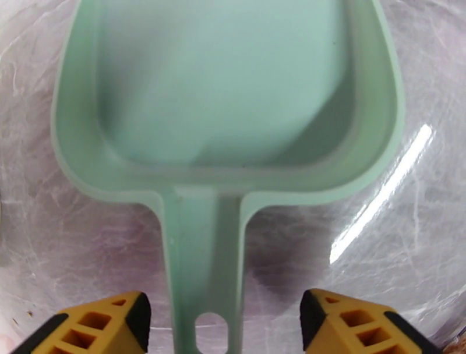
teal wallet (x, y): no teal wallet visible
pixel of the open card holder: not in view
mint-green dustpan visible: yes
